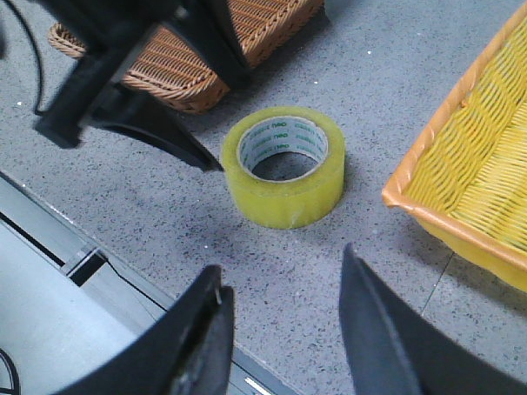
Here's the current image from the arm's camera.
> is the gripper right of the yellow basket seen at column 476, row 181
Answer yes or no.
no
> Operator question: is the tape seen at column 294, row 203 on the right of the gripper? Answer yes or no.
yes
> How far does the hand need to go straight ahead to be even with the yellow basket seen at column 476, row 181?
253 millimeters
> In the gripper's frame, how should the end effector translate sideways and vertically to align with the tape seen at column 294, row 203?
11 millimeters to the right, then 74 millimeters down
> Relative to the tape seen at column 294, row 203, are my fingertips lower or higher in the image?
lower
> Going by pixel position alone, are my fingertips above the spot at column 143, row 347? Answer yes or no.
yes
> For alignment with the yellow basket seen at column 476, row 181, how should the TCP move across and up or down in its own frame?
170 millimeters to the right, then 65 millimeters down
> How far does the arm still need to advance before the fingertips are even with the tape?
225 millimeters
